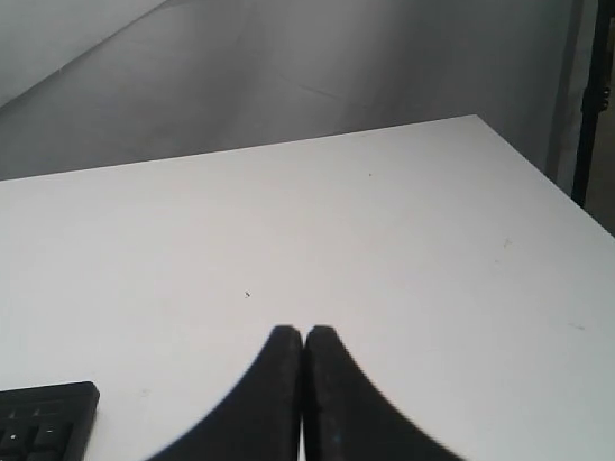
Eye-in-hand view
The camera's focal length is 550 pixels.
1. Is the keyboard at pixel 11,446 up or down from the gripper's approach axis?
down
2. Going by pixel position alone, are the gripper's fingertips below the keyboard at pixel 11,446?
no
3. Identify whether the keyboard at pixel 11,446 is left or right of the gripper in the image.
left
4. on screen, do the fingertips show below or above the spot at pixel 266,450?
above
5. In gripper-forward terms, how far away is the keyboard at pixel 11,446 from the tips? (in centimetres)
15.8
